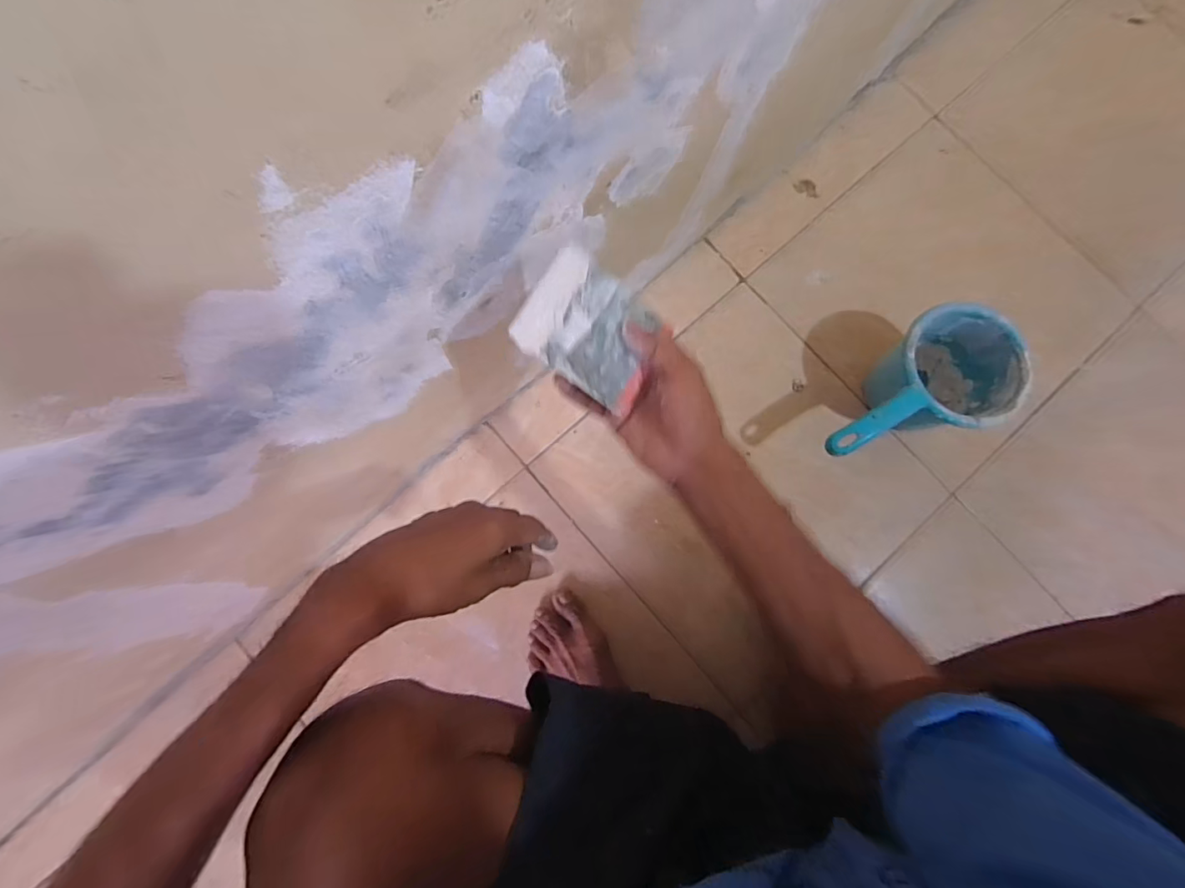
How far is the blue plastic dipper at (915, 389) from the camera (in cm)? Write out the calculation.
Edge pixels: (829, 435), (1025, 394)
Actual size: about 24.3 cm
Size in pixels = sqrt((1025 - 829)^2 + (435 - 394)^2) = 200 px
Focal length: about 510 px
Distance from the camera = focal length * actual size / size in pixels = 510 * 24.3 / 200 = 62.0 cm
